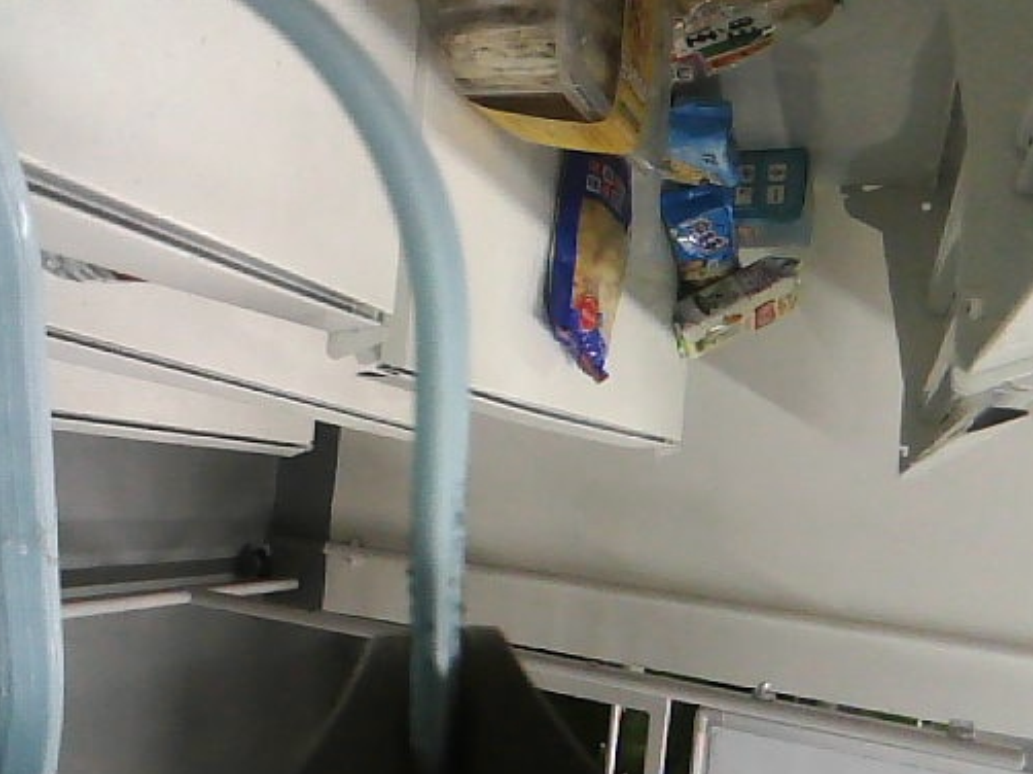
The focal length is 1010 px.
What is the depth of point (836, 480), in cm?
141.6
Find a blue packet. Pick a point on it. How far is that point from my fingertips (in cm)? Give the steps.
Where the fingertips would meet: pixel (432, 699), depth ≈ 12.0 cm
Blue packet: pixel (694, 210), depth ≈ 110.5 cm
Ahead = object depth − fingertip depth = 110.5 − 12.0 = 98.5 cm
Right of the fingertips ≈ 28.6 cm
Down from the fingertips ≈ -28.6 cm
Total distance = √(ahead² + right² + down²) = √(98.5² + 28.6² + (-28.6)²) = 106.5 cm
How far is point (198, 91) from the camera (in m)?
0.391
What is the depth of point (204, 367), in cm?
88.7
